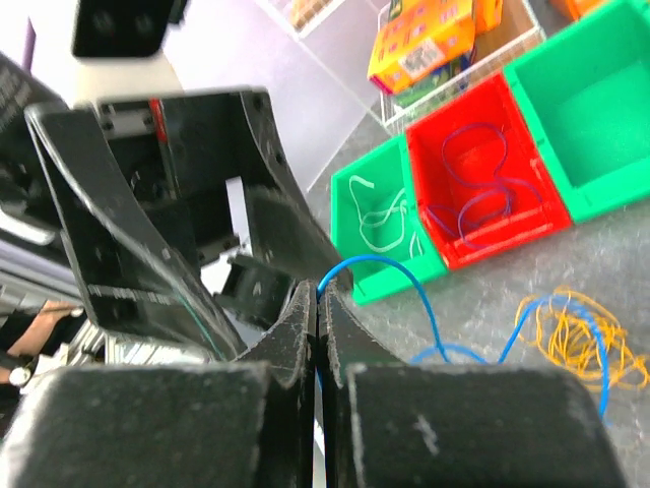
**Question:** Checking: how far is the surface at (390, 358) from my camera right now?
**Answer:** About 3.3 inches.

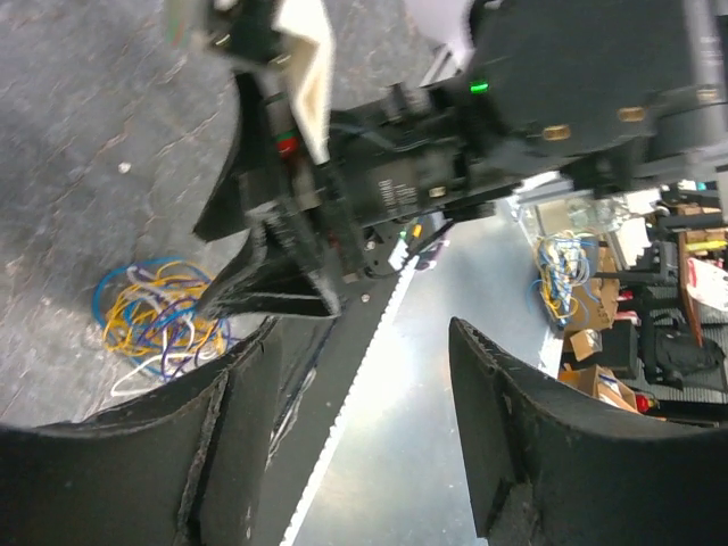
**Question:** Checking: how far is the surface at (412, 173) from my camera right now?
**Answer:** About 7.6 inches.

